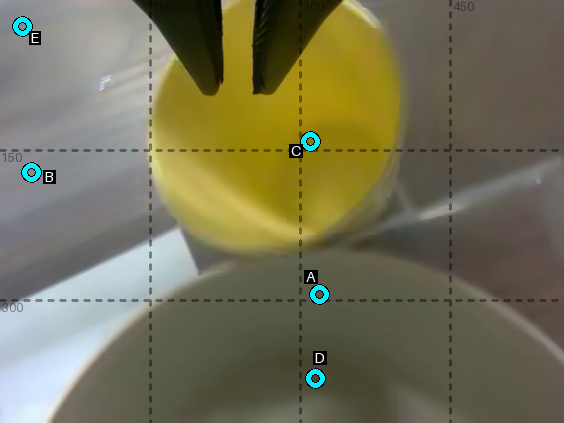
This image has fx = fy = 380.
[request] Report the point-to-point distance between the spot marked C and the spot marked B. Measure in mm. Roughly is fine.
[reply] 163
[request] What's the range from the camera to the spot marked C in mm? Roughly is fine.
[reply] 196
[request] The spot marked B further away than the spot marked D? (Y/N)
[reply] Y.
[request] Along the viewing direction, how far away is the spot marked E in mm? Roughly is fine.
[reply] 232
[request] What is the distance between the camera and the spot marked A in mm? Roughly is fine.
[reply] 134
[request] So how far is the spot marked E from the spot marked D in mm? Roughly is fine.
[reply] 276
